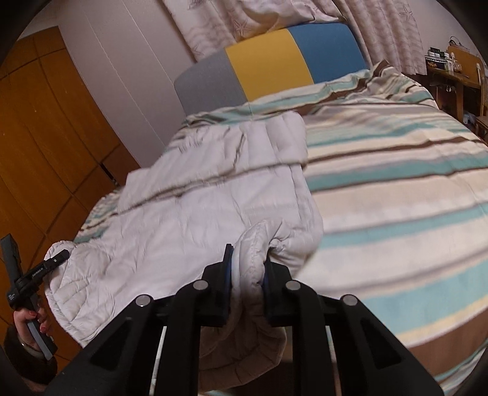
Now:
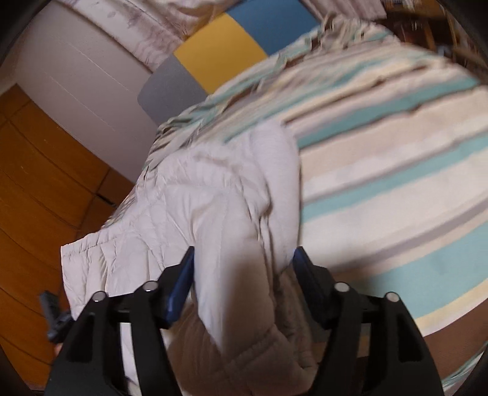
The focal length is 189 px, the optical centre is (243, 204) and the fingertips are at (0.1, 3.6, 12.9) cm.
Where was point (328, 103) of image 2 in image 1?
[387, 148]
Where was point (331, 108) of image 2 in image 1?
[390, 154]
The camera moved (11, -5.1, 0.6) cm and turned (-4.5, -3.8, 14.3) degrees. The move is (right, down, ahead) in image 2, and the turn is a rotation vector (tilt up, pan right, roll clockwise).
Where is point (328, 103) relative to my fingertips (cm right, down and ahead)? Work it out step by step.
Match in image 1: (387, 148)
Lens distortion: too large to triangulate
Depth ~ 21.7 cm
Right of the camera ~ 11.8 cm
Down from the camera ~ -14.2 cm
From the fingertips = (right, down, depth) - fingertips = (11.8, -14.2, 21.7) - (0.1, 3.6, 12.9) = (11.7, -17.8, 8.8) cm
Would the fingertips close on that exact spot? no
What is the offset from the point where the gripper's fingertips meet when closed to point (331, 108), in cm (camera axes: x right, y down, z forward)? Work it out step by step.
Match in image 1: (390, 154)
Lens distortion: too large to triangulate
Depth ~ 21.1 cm
Right of the camera ~ 11.9 cm
Down from the camera ~ -13.0 cm
From the fingertips = (right, down, depth) - fingertips = (11.9, -13.0, 21.1) - (0.1, 3.6, 12.9) = (11.8, -16.6, 8.2) cm
Would the fingertips close on that exact spot? no
